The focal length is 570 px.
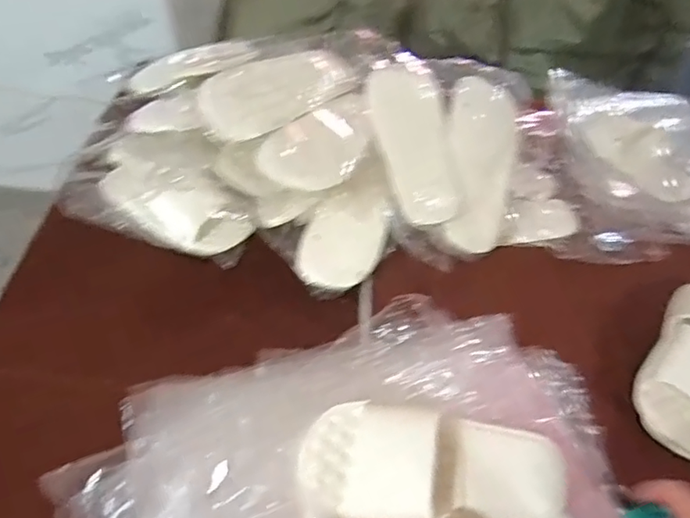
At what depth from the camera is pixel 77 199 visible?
0.784 metres

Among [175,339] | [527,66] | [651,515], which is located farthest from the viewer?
[527,66]

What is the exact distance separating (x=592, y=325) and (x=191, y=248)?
557 mm

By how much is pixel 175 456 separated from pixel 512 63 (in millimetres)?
1604

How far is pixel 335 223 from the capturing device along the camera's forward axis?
72.6cm

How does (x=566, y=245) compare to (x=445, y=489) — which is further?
(x=566, y=245)

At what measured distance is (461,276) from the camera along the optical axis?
74.8cm

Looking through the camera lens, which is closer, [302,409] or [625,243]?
[302,409]

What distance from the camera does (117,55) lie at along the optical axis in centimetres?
142.5

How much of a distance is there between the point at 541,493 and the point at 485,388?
0.360 ft

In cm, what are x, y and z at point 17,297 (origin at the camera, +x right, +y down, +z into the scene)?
(-38.9, 4.5, 68.9)

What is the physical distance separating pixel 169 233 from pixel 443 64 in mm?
446

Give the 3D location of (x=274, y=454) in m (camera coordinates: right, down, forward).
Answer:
(-0.066, 0.185, 0.545)

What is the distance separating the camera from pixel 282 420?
1.862ft

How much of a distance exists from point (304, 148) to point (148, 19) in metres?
0.870

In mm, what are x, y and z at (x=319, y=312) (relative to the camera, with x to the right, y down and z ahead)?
(-31, 67, 722)

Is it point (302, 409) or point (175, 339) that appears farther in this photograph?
point (175, 339)

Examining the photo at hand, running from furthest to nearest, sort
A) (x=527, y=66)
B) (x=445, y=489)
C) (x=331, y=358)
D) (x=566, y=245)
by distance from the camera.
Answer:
(x=527, y=66) > (x=566, y=245) > (x=331, y=358) > (x=445, y=489)

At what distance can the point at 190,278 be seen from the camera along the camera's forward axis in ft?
2.416

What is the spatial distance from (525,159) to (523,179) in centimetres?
3.2

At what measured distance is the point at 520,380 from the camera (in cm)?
63.0

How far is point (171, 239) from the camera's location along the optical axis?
770mm

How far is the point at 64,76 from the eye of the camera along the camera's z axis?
1.750m
